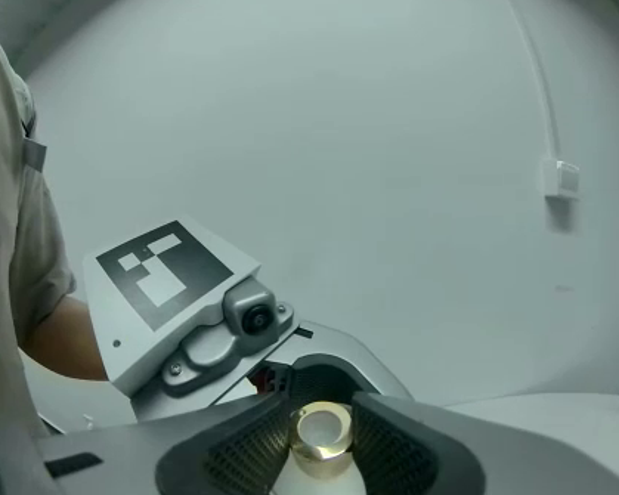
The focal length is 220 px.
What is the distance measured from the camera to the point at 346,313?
42.8cm

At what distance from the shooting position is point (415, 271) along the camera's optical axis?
408 millimetres

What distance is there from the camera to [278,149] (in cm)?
41.7

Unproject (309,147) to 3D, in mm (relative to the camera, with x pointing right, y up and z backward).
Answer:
(-1, 189, -412)

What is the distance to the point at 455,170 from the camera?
387 mm

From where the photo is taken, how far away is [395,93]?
0.39m

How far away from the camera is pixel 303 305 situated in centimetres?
43.5

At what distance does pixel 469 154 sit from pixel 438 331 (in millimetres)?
373

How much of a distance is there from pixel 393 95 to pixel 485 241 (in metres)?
0.34

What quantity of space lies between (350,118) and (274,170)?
0.17m

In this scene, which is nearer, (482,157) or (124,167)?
(482,157)

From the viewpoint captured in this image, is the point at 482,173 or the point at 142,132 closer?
the point at 482,173

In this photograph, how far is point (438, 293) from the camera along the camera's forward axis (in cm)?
40.6

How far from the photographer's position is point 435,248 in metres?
0.40

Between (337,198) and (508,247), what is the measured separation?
0.38m

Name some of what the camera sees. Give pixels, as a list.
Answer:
- gold cap [322,438]

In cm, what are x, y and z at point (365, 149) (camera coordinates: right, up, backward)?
(10.2, 18.4, -40.3)

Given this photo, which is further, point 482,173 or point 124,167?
point 124,167
